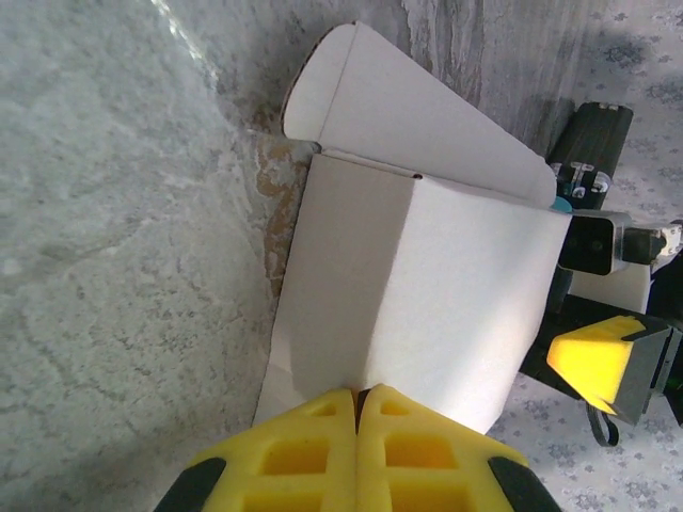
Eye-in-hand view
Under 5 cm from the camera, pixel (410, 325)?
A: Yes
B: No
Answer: B
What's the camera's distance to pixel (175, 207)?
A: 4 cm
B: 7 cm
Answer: B
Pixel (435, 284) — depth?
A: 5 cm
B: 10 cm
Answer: B
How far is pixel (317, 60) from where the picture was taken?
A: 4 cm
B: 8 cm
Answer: B
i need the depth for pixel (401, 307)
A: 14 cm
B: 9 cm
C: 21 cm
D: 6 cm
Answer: B
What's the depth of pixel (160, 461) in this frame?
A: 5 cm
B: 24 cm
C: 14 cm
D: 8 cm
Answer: D
